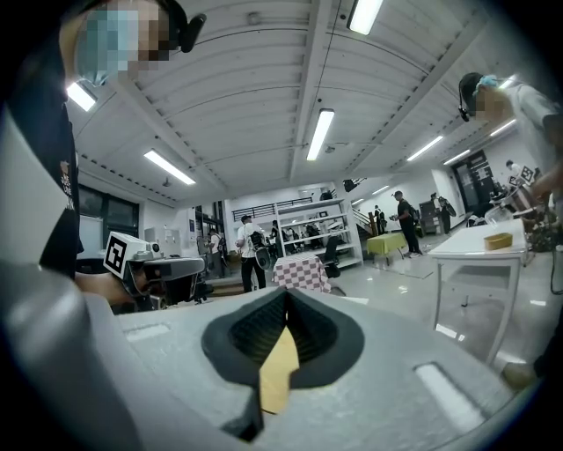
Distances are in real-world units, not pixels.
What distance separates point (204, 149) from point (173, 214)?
3004 millimetres

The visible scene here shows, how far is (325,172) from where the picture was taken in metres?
4.18

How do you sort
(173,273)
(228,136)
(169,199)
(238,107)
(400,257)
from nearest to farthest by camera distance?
(173,273) < (238,107) < (228,136) < (400,257) < (169,199)

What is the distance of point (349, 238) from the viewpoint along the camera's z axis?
3.82m

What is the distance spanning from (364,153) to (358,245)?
2592mm

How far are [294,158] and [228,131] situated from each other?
1.48m

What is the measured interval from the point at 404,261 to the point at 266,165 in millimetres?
4189

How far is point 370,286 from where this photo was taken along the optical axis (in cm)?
197.9

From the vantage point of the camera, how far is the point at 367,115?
1894mm

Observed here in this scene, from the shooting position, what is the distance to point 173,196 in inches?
140.06

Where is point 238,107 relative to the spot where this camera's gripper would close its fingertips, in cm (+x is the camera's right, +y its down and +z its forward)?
(-64.4, -169.0, 139.5)

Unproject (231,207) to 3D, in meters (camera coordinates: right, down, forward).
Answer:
(-2.386, -0.651, 5.791)

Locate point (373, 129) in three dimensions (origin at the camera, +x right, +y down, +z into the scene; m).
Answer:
(1.964, -2.029, 2.277)

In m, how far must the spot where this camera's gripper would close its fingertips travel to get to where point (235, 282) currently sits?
3.93

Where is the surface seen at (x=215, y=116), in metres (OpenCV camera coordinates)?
(-1.030, -1.560, 1.546)

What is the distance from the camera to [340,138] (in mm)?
2574

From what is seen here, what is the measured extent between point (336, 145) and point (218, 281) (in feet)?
15.30

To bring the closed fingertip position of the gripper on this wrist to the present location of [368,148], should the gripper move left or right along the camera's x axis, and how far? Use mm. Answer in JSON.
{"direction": "right", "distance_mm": 2208}

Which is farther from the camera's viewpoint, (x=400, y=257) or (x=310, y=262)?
(x=400, y=257)

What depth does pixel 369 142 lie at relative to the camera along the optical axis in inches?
101.86

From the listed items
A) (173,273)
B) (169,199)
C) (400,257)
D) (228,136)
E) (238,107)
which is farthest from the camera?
(169,199)

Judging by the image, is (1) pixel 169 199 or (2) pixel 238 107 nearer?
(2) pixel 238 107

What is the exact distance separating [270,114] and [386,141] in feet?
9.93

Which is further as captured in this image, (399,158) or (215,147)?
(399,158)

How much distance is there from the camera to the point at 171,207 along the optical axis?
370.2 centimetres

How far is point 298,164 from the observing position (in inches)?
137.16

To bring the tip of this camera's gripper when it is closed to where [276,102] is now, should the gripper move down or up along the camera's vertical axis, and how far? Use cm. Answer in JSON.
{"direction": "up", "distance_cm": 178.0}
